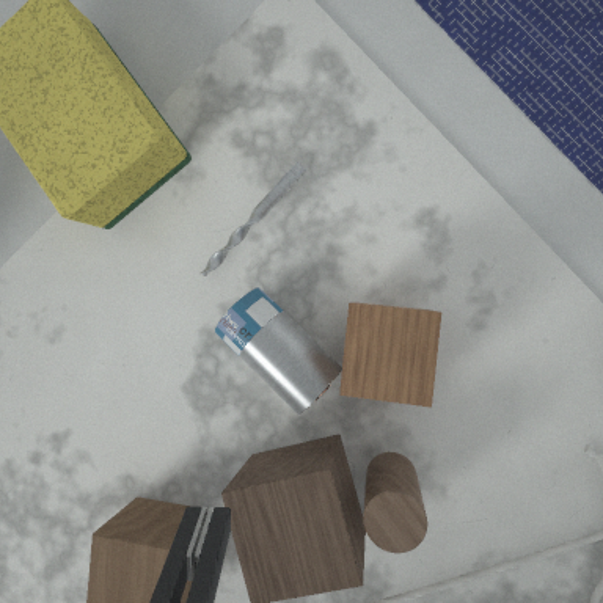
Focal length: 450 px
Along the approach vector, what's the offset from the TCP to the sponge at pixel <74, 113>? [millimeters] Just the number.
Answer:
114
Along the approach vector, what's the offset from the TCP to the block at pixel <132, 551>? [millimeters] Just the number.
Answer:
52
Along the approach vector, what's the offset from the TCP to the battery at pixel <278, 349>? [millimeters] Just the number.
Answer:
77
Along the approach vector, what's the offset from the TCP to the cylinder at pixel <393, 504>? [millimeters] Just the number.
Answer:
37
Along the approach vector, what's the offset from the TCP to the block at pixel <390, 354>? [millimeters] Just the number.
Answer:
57
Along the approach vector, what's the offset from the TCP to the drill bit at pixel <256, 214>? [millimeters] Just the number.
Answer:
122
